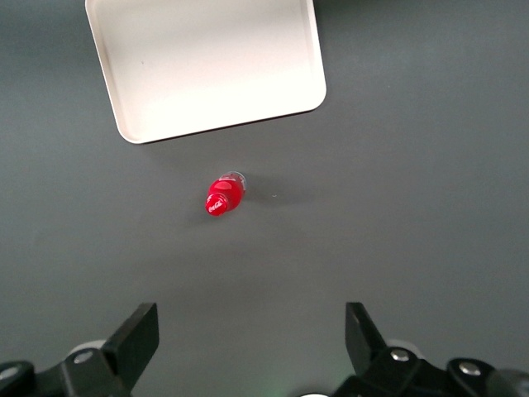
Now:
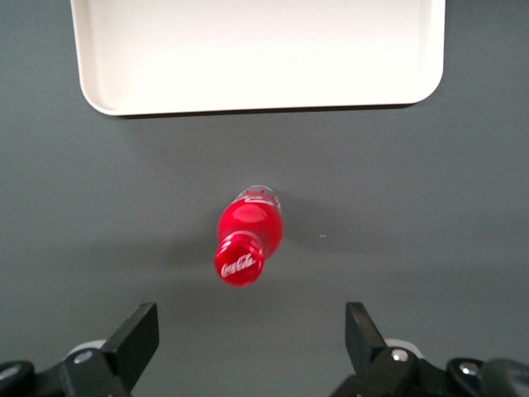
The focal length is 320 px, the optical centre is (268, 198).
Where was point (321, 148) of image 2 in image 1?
[264, 143]
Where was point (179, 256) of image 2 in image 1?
[191, 221]
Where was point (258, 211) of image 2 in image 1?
[226, 184]
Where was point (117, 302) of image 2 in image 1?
[158, 254]
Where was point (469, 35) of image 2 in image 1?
[340, 64]
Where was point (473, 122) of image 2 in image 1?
[352, 114]
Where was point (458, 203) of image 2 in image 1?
[352, 164]
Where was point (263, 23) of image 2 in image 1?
[218, 75]
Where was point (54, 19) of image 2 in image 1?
[96, 91]
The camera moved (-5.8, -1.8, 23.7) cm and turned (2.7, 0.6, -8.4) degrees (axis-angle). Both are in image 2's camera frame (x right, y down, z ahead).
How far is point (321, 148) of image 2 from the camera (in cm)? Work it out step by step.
In image 1: (264, 143)
Lens distortion: small
Corrected for the turn = (264, 143) rotated by (-2.7, -0.6, 8.4) degrees = (268, 158)
Disparity in x = 268 − 321 = -53 px
Pixels from centre = 268 − 268 = 0 px
Depth = (focal length × move right − pixels from centre × move ahead) / disparity = (320 × (-5.8) − 0 × 23.7) / (-53) = (-1856 − 0) / (-53) = -1856 / (-53) = 35.0 cm
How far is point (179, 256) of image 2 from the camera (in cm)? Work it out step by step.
In image 1: (191, 221)
Lens distortion: small
Corrected for the turn = (191, 221) rotated by (-2.7, -0.6, 8.4) degrees = (184, 224)
Disparity in y = 224 − 256 = -32 px
Pixels from centre = 224 − 198 = 26 px
Depth = (focal length × move down − pixels from centre × move ahead) / disparity = (320 × (-1.8) − 26 × 23.7) / (-32) = (-576 − 616.2) / (-32) = -1192.2 / (-32) = 37.3 cm
